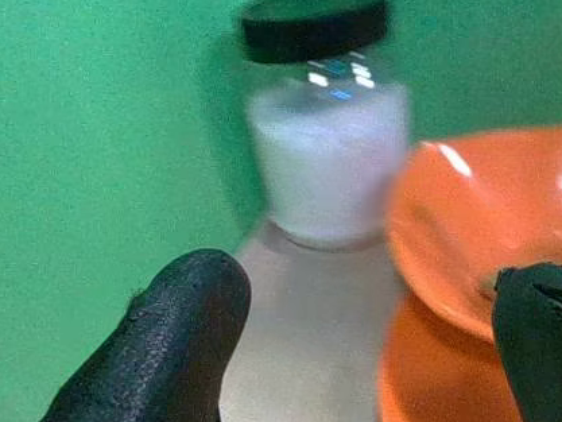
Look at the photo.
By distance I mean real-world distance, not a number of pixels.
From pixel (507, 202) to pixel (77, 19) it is 26.6 cm.
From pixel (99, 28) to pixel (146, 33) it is 3.6 cm.
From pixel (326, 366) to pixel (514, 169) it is 17.3 cm.
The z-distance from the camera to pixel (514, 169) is 34.3 cm.
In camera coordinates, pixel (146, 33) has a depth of 32.7 cm.
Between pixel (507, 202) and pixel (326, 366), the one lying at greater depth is pixel (507, 202).
